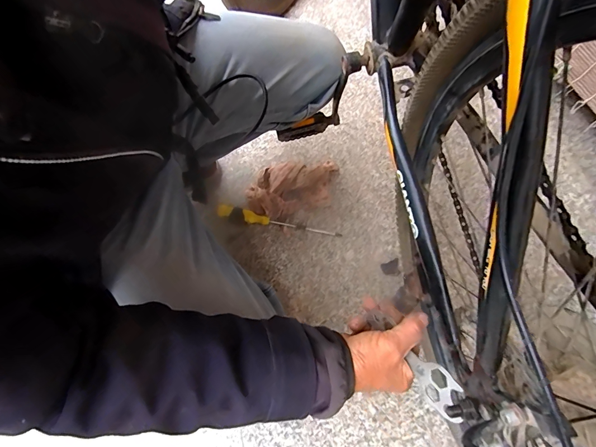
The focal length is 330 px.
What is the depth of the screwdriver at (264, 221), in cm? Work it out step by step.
Edges: (217, 205), (341, 236)
True size parallel to the image plane ≈ 25.6 cm
Apparent size = √((341 − 217)² + (236 − 205)²) = 128 px
Depth = focal length × true size ÷ apparent size = 330 × 25.6 ÷ 128 = 66.0 cm
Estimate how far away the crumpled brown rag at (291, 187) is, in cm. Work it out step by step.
Edges: (246, 192), (329, 191)
True size parallel to the image plane ≈ 17.3 cm
Apparent size = √((329 − 246)² + (192 − 191)²) = 83 px
Depth = focal length × true size ÷ apparent size = 330 × 17.3 ÷ 83 = 68.8 cm
